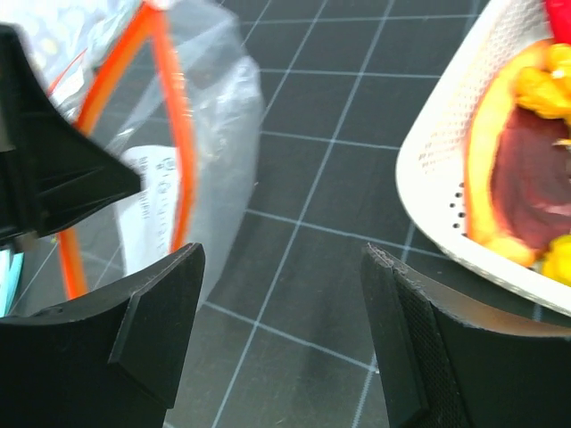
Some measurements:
| the basket seen at <508, 26> forward separation from the gripper tips along the gripper's axis | 27 cm |
| TCP to the white label seen at <145, 214> along tool axis | 9 cm |
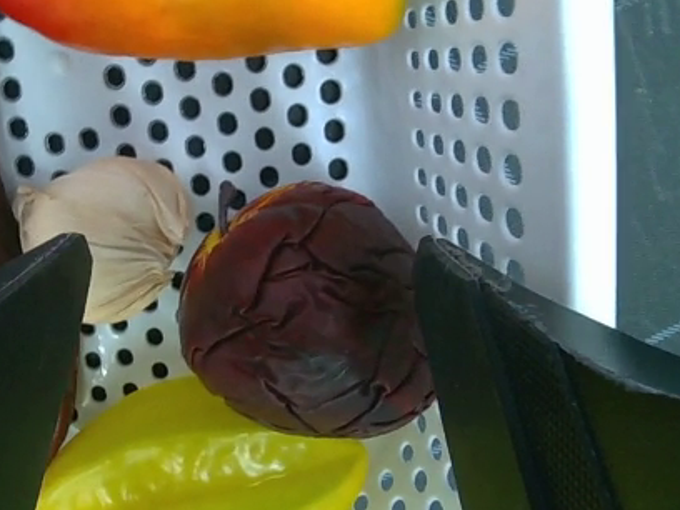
| the basket seen at <389, 129> forward separation from the gripper tips along the gripper's axis | 5 cm |
